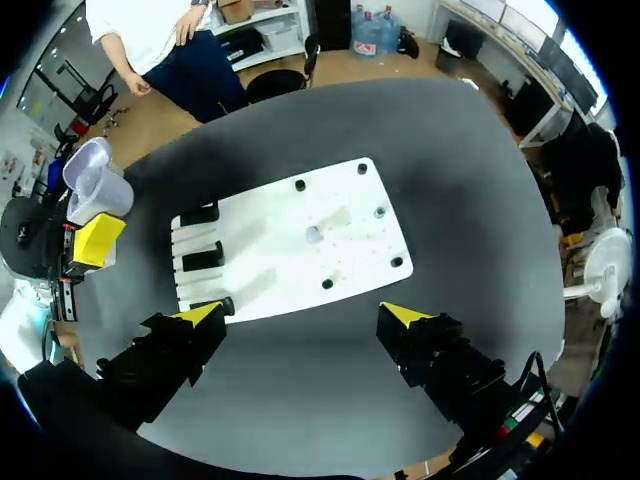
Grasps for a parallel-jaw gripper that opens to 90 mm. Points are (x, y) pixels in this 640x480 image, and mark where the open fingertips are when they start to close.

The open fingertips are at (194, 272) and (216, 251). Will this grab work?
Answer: No

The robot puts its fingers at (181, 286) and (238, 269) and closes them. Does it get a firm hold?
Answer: No

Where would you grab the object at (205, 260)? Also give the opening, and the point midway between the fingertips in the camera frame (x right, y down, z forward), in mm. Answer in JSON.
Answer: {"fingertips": [[207, 244], [212, 277]], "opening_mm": 42, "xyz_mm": [-122, 34, 241]}

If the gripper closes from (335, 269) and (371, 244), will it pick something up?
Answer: No

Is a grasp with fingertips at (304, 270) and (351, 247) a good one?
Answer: No

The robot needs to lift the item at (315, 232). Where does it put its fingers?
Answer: [[301, 247], [327, 230]]

